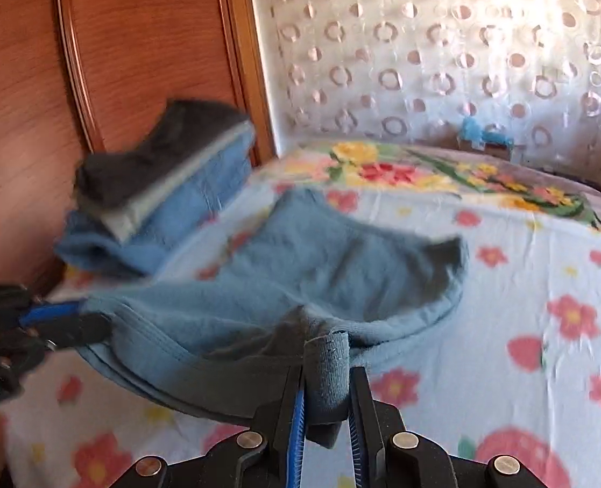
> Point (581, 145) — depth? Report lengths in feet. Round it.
About 4 feet from the camera.
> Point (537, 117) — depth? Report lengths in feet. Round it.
About 5 feet from the camera.
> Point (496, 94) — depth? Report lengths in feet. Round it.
About 5 feet from the camera.
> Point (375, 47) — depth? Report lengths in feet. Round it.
About 6 feet from the camera.
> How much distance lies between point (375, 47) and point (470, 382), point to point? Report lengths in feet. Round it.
Just about 7 feet.
